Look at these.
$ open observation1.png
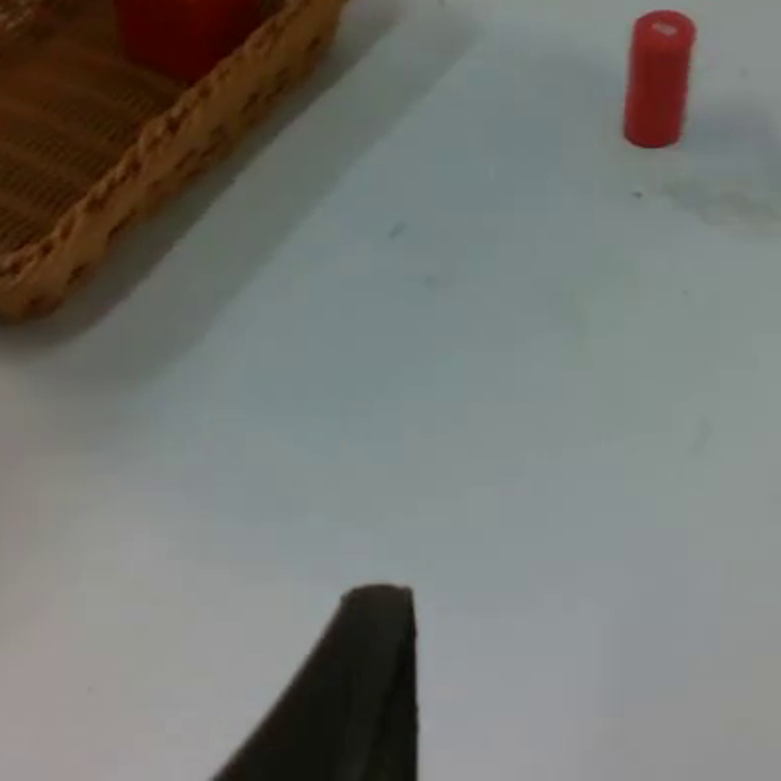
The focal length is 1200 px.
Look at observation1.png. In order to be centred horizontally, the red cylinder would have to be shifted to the left.
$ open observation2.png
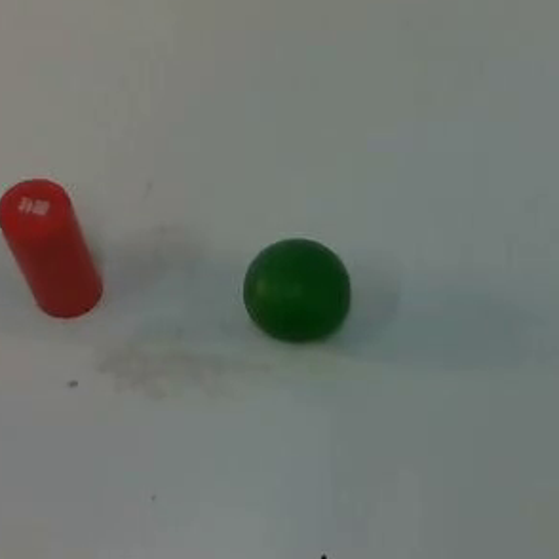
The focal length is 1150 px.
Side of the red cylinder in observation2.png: left.
